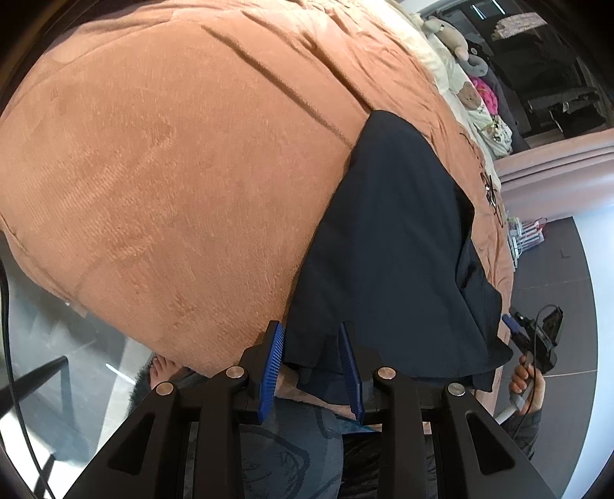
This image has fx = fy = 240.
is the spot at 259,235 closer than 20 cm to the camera yes
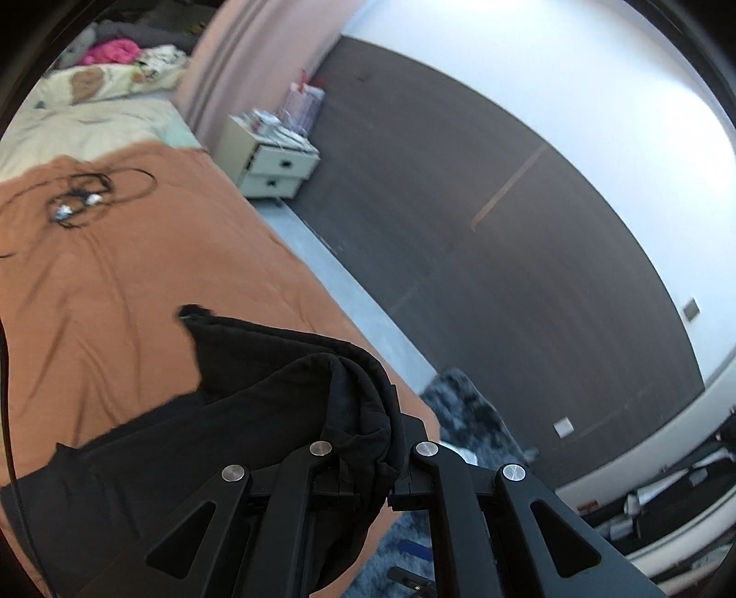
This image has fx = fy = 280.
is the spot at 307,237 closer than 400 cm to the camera yes
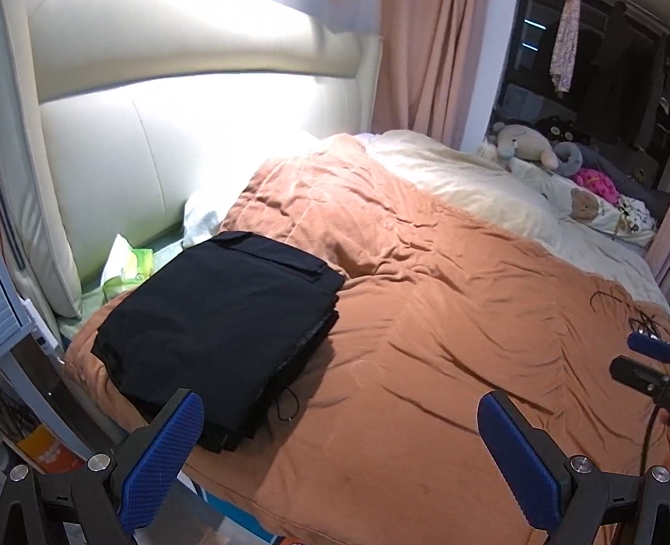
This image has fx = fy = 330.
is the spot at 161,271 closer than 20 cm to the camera no
